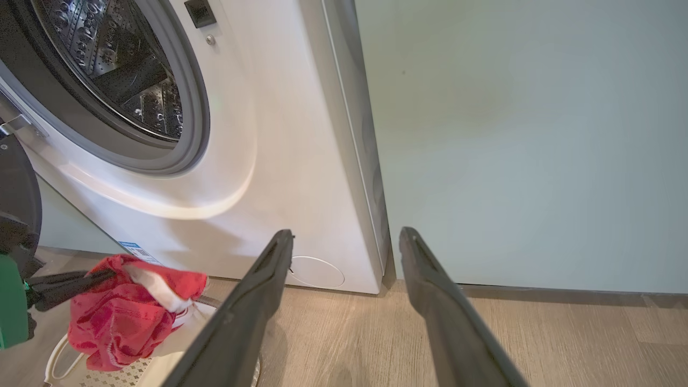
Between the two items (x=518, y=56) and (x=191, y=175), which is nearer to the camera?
(x=518, y=56)

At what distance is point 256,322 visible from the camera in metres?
0.067

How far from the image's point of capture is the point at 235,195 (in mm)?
379

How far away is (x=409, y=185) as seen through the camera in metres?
0.292

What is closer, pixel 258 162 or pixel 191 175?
pixel 258 162

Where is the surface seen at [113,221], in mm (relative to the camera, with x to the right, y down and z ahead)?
(-482, 57, 530)

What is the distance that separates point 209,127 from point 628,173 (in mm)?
443

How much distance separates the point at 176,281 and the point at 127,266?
0.212 ft

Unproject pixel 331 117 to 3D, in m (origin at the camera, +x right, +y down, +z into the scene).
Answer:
(-0.012, -0.073, 0.249)

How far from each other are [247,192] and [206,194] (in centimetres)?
9.8

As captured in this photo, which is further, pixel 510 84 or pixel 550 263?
pixel 550 263

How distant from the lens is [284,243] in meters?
0.091

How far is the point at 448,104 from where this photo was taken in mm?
222

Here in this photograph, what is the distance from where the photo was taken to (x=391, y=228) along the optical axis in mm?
348

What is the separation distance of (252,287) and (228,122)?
275 millimetres

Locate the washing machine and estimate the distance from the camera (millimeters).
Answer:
(280, 134), 274 millimeters

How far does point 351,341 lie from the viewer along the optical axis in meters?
0.457

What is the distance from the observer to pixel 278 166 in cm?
30.8
